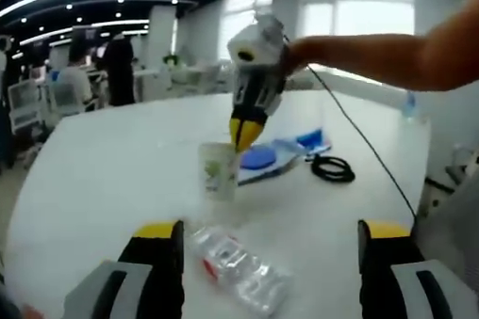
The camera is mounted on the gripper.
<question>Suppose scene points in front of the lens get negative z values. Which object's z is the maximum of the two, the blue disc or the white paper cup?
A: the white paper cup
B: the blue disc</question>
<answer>A</answer>
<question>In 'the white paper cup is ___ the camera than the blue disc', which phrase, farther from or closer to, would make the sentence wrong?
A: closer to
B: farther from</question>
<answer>B</answer>
